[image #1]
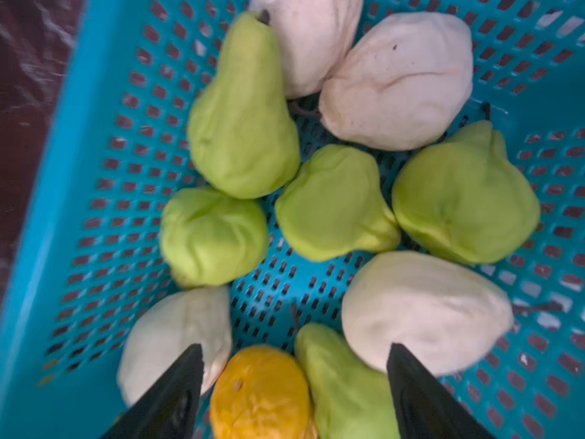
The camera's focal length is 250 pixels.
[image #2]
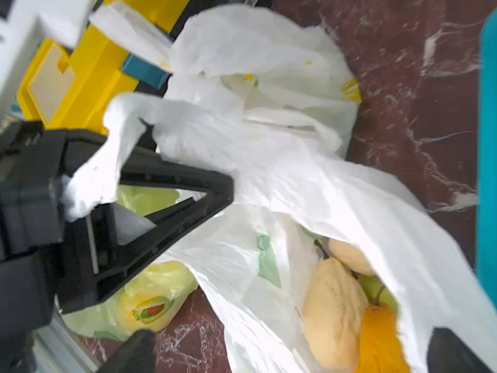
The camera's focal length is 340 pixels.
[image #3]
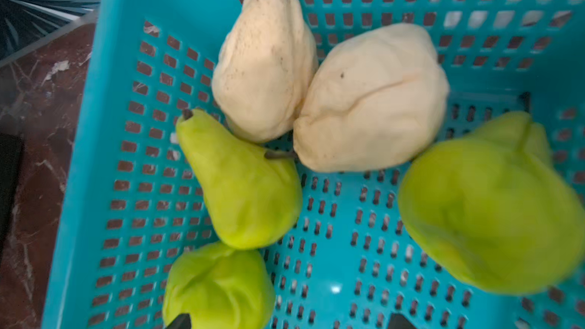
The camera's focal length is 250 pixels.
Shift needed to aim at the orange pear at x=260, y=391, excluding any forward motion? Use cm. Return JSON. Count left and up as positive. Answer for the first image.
{"left_cm": 2.3, "up_cm": -8.3}

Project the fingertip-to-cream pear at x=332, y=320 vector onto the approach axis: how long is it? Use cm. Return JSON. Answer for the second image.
{"result_cm": 11.2}

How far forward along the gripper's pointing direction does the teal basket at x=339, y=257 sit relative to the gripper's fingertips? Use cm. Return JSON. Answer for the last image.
{"result_cm": 8.0}

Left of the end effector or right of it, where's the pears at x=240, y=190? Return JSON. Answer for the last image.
{"result": "left"}

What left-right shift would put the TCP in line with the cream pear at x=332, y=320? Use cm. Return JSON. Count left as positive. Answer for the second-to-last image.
{"left_cm": -3.0}

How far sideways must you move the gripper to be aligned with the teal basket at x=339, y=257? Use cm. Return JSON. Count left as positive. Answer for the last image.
{"left_cm": -3.7}

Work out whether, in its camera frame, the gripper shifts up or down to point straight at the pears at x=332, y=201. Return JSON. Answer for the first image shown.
{"result": "up"}

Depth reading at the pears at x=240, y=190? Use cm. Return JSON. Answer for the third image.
{"result_cm": 14.5}

